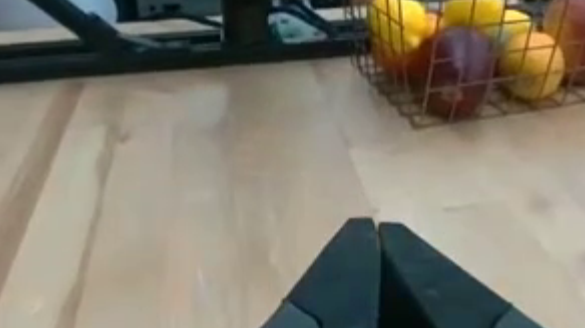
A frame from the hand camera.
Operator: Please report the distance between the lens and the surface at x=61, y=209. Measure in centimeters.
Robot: 46.6 cm
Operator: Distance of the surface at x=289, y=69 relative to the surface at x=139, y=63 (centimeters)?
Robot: 16.0 cm
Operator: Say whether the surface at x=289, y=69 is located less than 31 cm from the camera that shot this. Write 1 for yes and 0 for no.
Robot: 0
